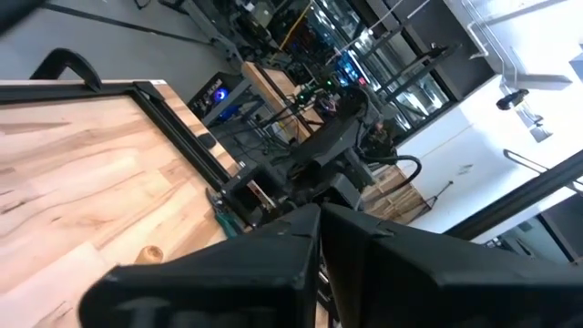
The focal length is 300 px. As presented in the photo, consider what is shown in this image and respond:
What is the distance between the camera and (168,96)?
2.632 feet

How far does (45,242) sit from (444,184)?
15.859ft

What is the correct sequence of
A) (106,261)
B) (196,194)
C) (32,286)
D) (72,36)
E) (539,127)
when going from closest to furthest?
(32,286)
(106,261)
(196,194)
(72,36)
(539,127)

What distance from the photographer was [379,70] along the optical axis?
4394 mm

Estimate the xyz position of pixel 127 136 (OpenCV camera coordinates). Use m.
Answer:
(-0.333, -0.062, 0.592)

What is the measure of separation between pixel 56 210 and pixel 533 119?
4.998 meters

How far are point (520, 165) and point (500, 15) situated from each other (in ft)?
6.643

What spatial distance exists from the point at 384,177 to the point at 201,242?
179.06 inches

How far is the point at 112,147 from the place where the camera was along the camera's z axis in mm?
539

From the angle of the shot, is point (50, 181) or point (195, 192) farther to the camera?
point (195, 192)

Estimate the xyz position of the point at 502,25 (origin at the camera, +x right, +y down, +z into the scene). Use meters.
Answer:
(2.460, -1.669, 3.432)

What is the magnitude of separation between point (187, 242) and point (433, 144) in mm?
4563

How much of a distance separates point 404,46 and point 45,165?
15.419 feet

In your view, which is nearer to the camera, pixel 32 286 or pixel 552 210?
pixel 32 286

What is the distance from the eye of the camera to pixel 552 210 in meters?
4.069

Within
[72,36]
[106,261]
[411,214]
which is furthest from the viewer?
[411,214]

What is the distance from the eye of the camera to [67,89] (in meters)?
0.520

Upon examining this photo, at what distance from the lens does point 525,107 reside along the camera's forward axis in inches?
153.73

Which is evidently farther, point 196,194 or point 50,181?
point 196,194

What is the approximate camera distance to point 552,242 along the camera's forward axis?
408.5 centimetres

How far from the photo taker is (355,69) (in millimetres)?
3323

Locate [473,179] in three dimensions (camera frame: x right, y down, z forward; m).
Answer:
(2.631, 0.177, 4.284)

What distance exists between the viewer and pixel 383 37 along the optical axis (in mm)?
4304
